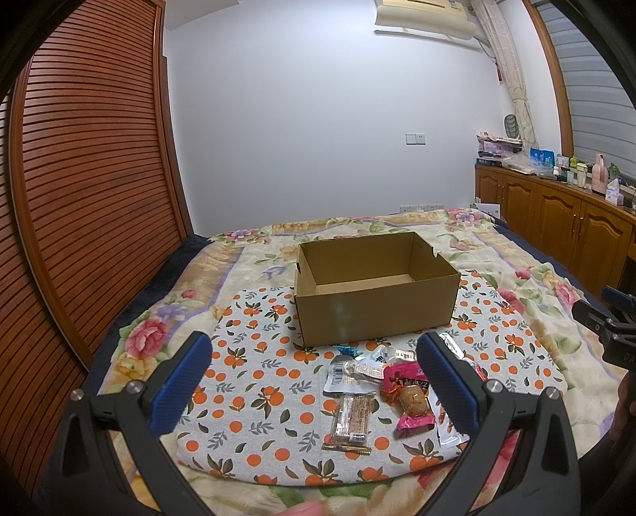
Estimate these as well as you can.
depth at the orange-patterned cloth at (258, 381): 0.389 metres
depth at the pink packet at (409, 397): 0.294 metres
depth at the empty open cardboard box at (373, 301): 0.409 metres
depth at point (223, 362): 0.433 metres
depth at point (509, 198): 1.353 metres
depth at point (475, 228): 0.973 metres
